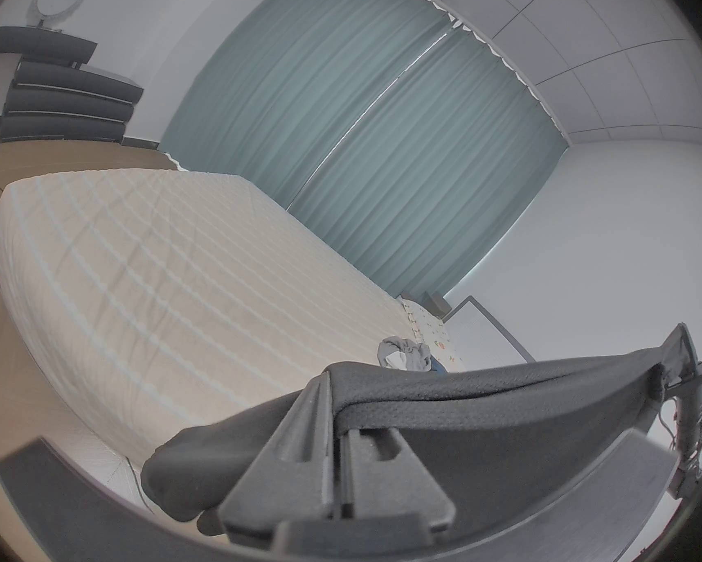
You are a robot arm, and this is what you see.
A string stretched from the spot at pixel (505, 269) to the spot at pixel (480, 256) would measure 39.0 cm.
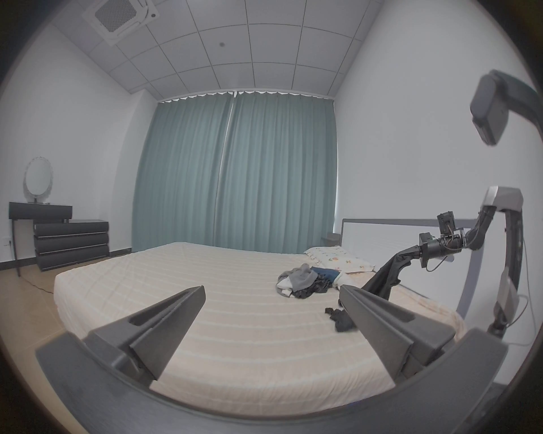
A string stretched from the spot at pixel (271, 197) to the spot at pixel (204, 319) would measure 172.4 cm.
